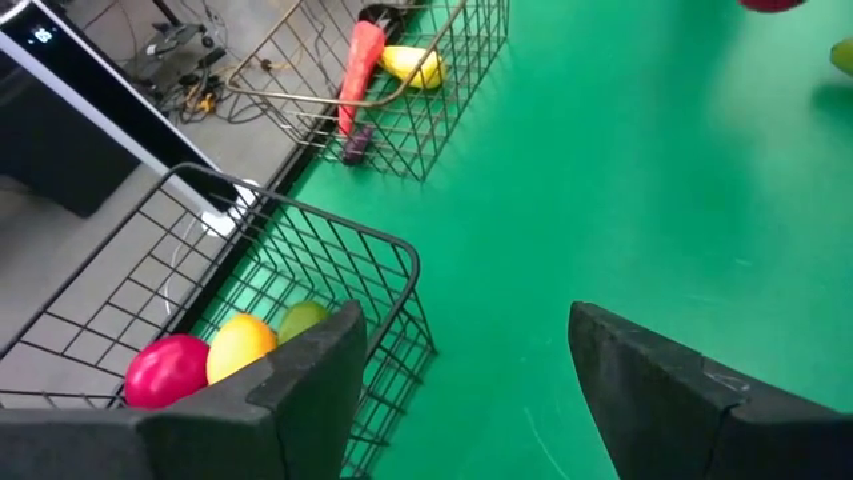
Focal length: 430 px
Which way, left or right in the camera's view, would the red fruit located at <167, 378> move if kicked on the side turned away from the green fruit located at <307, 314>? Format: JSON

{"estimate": "right"}

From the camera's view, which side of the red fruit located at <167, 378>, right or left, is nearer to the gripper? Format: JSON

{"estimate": "right"}

